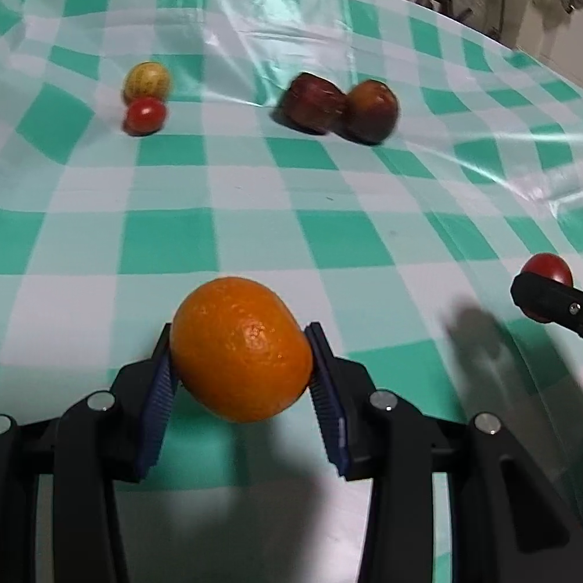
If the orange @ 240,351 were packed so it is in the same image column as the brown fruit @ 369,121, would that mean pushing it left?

no

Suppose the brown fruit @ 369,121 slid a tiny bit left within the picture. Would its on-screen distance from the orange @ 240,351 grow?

no

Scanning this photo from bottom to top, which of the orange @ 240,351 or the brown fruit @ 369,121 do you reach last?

the brown fruit

